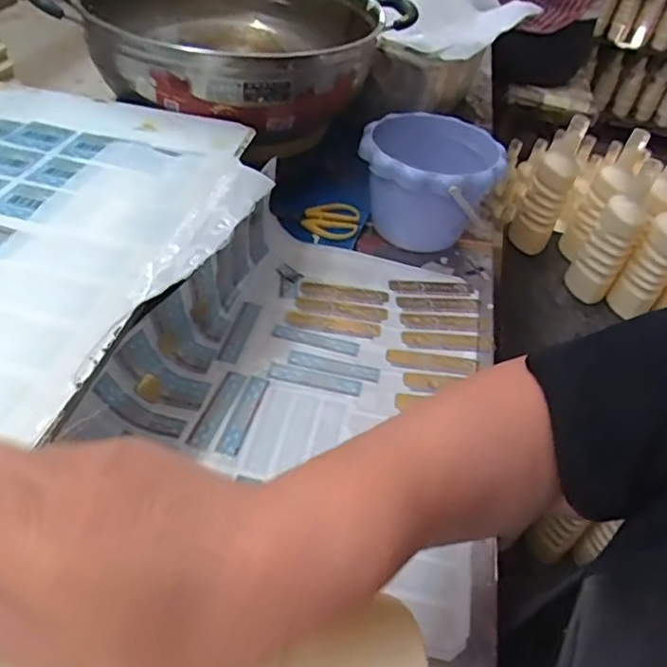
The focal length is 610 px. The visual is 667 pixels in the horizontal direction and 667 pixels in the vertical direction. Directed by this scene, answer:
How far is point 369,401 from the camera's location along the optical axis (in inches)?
20.84

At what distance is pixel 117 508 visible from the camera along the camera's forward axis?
0.18 meters

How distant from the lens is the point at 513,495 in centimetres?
31.9

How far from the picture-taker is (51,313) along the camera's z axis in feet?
1.26

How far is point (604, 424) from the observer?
1.054 feet

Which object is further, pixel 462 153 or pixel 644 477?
pixel 462 153

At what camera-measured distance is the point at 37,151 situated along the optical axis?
52.4 cm

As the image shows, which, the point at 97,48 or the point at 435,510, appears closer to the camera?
the point at 435,510

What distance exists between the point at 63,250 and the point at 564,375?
0.34m

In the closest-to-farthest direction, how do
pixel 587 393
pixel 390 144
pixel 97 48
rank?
pixel 587 393, pixel 97 48, pixel 390 144

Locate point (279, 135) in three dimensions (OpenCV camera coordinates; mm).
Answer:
(-57, -209, 640)

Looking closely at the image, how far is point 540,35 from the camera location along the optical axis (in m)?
2.04

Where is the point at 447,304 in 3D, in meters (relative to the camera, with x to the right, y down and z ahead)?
(0.120, -0.030, 0.636)

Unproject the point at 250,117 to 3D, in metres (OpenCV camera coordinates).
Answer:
(-0.082, -0.213, 0.599)

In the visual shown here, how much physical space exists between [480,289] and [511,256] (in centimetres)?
61.4

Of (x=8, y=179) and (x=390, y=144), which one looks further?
(x=390, y=144)

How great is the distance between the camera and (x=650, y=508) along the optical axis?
28.6 cm

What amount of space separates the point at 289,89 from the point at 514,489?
1.424 ft

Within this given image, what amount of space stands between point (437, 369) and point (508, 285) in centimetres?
67.0

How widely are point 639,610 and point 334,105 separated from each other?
1.841 feet

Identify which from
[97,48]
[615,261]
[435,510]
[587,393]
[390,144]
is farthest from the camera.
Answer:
[615,261]

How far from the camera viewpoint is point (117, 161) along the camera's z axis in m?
0.53

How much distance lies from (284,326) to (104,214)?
193 millimetres
